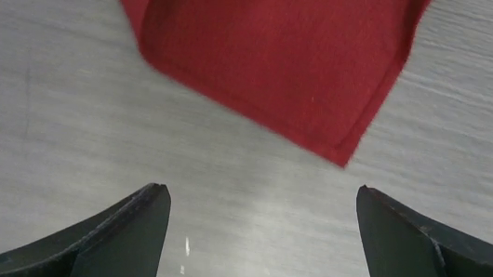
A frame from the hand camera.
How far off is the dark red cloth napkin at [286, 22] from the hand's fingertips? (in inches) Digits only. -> 5.7
